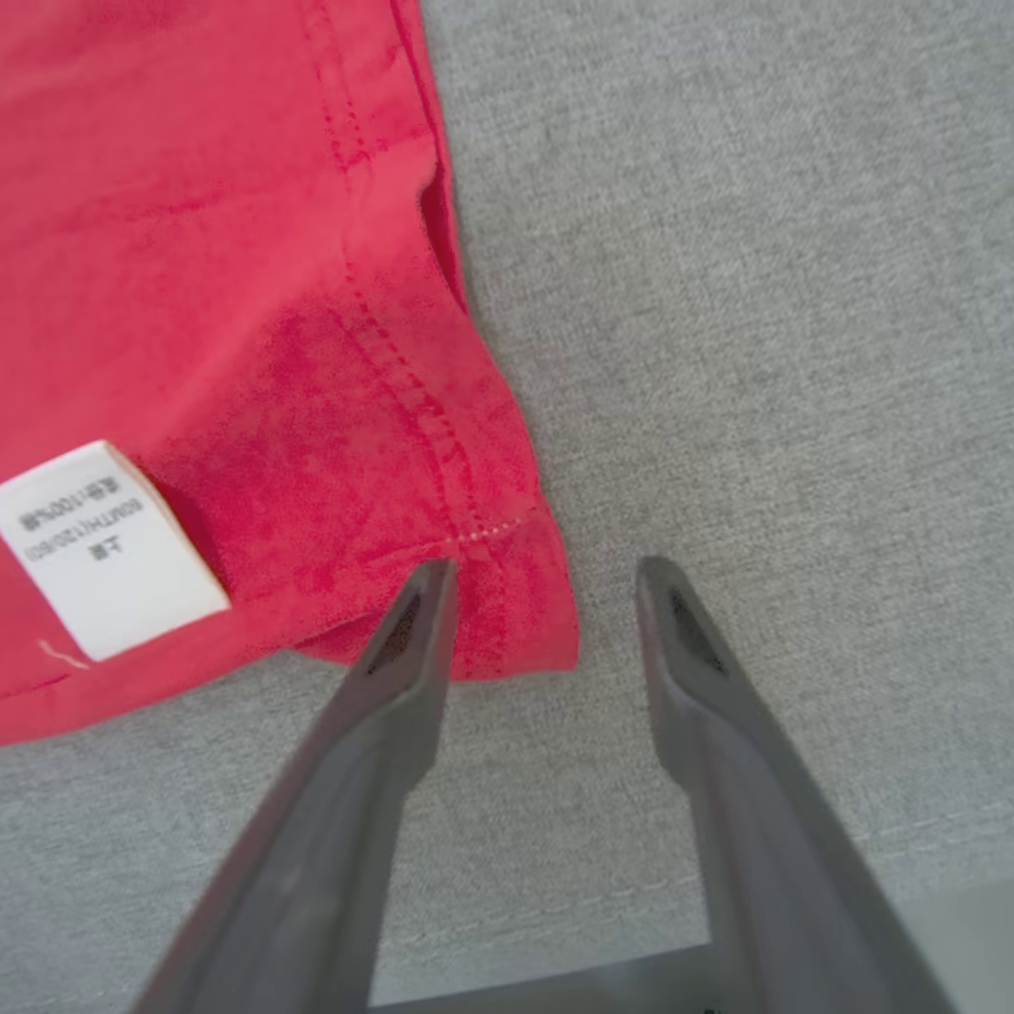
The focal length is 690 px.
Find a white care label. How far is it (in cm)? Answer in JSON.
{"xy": [85, 523], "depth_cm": 10.3}
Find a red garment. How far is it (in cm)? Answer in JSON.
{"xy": [59, 220], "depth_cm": 12.5}
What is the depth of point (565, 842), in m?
0.123
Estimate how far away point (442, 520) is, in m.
0.114
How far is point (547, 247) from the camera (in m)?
0.119
